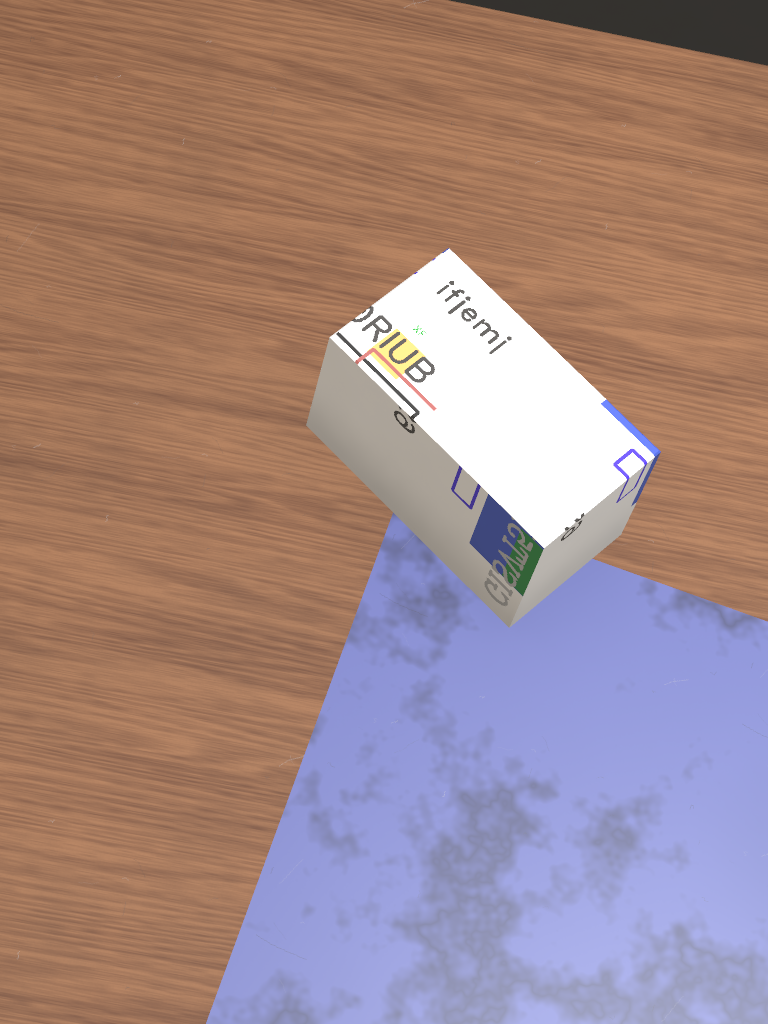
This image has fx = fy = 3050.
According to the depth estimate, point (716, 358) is 1.32 m from the camera.
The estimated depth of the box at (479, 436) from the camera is 1.20 m.
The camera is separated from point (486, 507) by 1.20 m.
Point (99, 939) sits 1.16 m from the camera.
